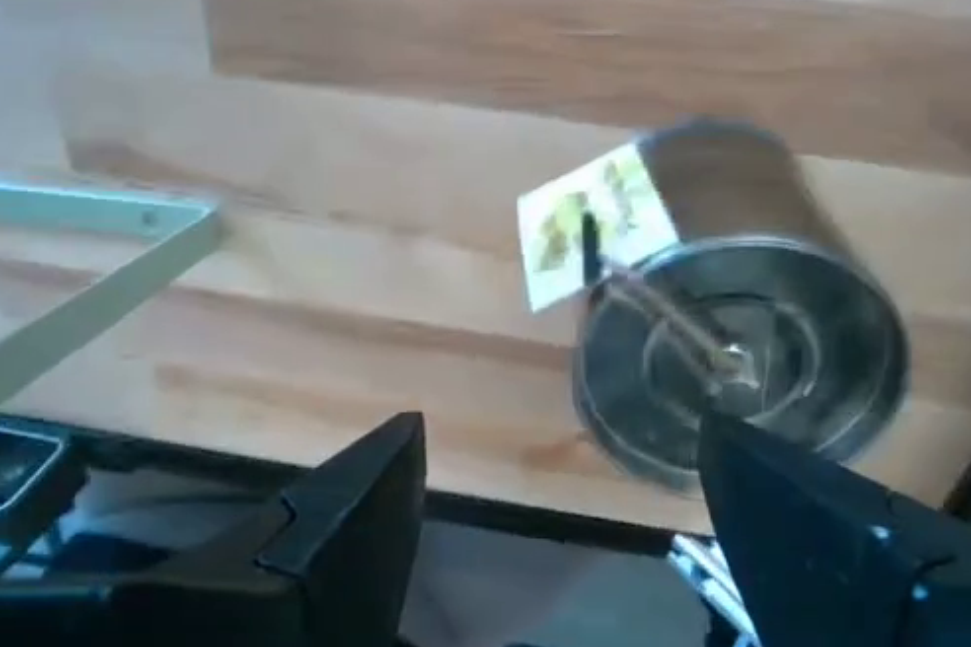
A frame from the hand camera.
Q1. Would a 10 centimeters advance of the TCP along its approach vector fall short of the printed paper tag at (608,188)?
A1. no

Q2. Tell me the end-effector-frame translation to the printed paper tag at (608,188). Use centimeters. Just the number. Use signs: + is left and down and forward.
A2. [-1.4, -3.0, 7.3]

